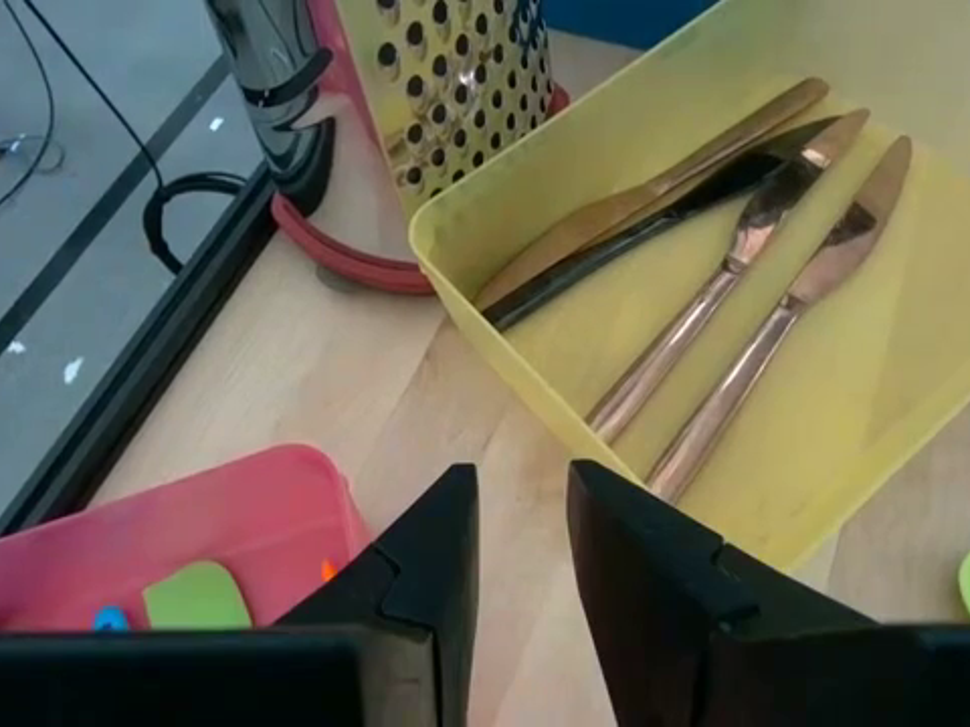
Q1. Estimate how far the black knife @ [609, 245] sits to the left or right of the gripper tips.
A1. It's 64 millimeters to the right.

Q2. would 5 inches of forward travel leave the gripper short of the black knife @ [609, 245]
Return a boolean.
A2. true

